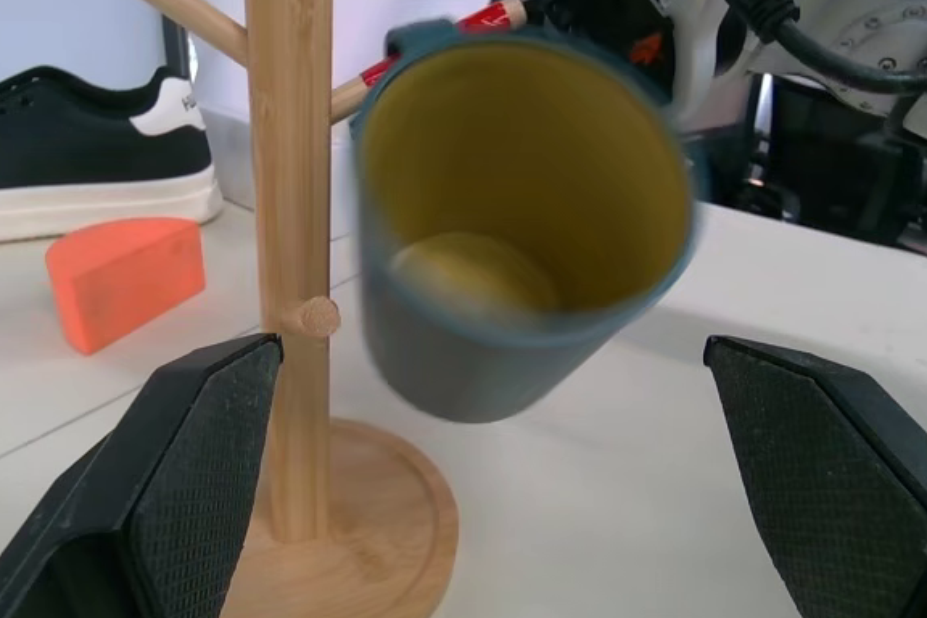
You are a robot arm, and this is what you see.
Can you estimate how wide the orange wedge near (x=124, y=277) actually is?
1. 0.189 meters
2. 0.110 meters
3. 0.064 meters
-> 3.
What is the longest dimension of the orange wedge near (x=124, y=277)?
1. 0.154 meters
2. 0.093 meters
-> 2.
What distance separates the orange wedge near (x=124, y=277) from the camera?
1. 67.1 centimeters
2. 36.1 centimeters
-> 2.
